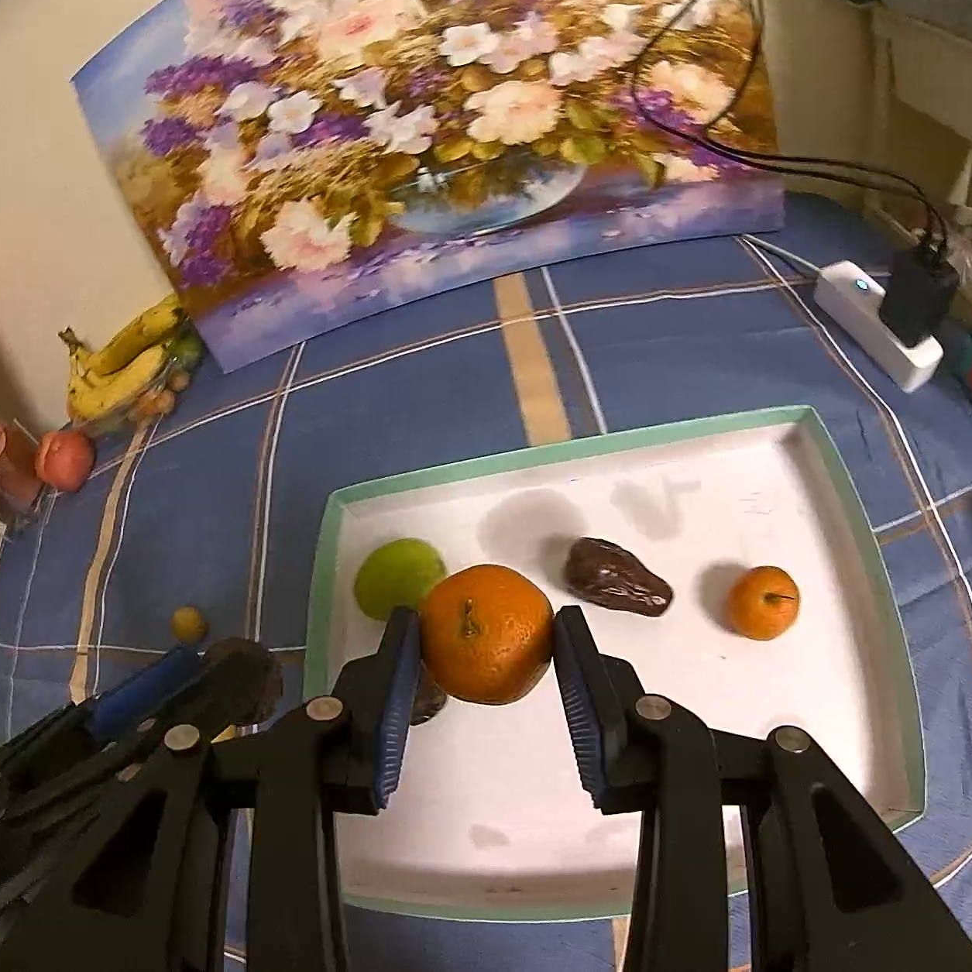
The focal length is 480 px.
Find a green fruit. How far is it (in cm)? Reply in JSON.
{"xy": [400, 571], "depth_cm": 23.1}
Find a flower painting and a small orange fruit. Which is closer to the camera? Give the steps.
Flower painting: pixel (322, 148), depth ≈ 29.1 cm
Small orange fruit: pixel (486, 623), depth ≈ 11.6 cm
Depths: 11.6 < 29.1
Closer: small orange fruit
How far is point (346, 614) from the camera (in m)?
0.26
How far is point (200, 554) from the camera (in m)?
0.32
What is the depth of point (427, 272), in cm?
38.1
